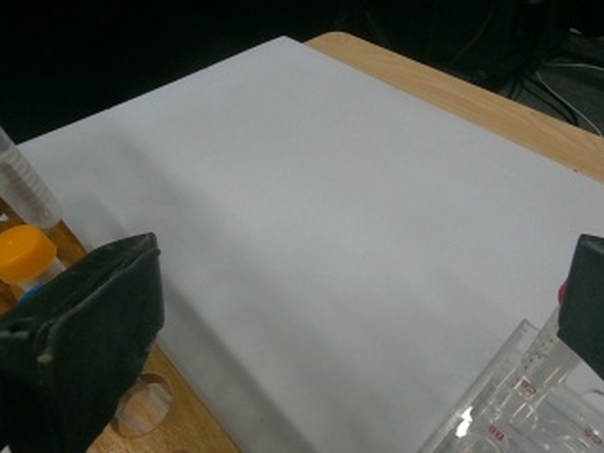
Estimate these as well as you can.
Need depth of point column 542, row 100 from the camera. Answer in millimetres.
1521 millimetres
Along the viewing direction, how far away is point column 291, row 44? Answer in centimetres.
54.1 centimetres
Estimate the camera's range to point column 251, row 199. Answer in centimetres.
34.7 centimetres
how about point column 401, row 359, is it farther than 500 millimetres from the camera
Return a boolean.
false
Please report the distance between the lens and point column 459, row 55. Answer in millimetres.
1426 millimetres
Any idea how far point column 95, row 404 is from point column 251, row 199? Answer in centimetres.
28.8 centimetres
